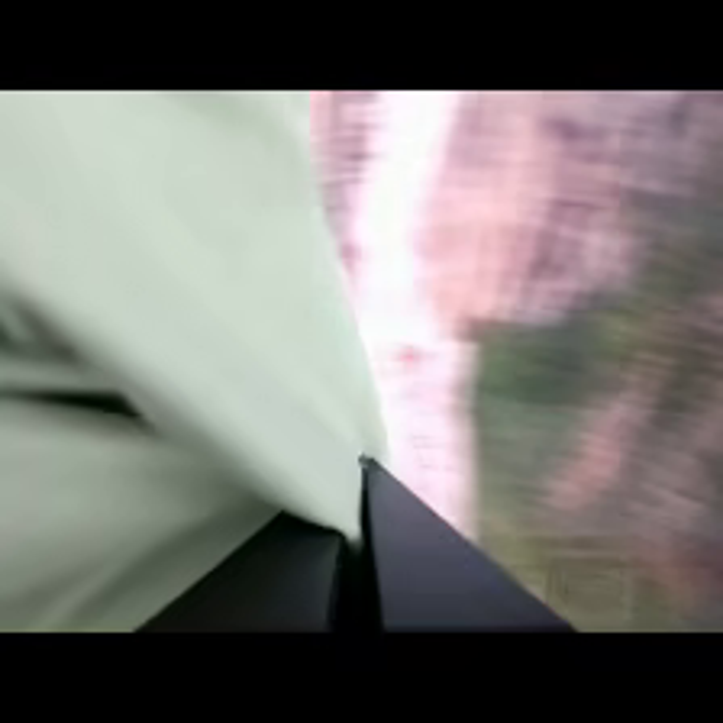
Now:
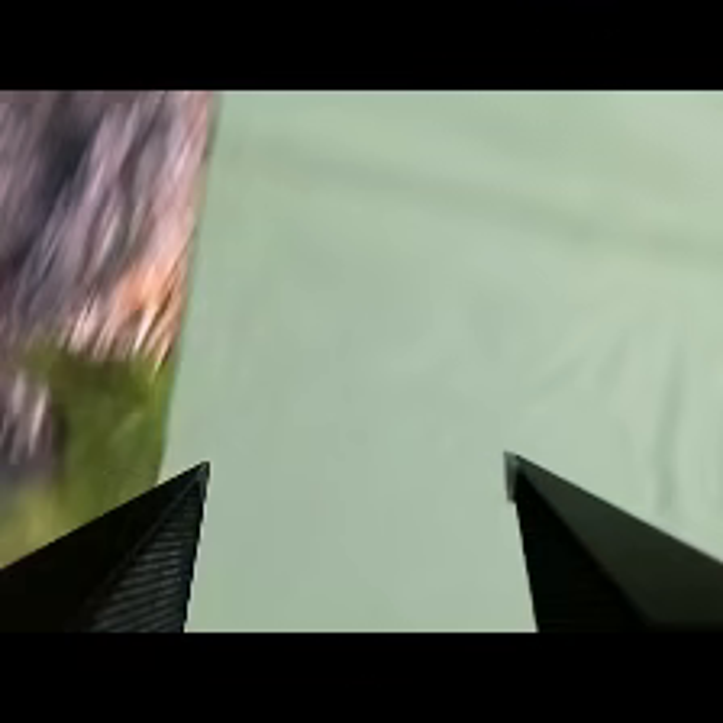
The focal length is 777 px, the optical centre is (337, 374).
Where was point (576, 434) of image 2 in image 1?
out of view
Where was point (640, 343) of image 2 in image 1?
out of view
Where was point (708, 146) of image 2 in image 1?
out of view
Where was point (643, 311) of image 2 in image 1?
out of view
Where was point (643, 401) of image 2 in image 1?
out of view
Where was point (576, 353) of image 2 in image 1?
out of view
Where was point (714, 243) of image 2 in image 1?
out of view
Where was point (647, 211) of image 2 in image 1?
out of view
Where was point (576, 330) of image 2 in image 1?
out of view
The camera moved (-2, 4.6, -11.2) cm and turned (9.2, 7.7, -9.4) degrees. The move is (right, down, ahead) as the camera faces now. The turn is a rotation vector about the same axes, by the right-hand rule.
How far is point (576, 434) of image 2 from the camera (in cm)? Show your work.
In image 1: out of view, so can't triangulate
Depth by eye ≈ 40.4 cm
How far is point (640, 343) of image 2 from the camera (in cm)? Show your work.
In image 1: out of view, so can't triangulate
Depth by eye ≈ 41.3 cm
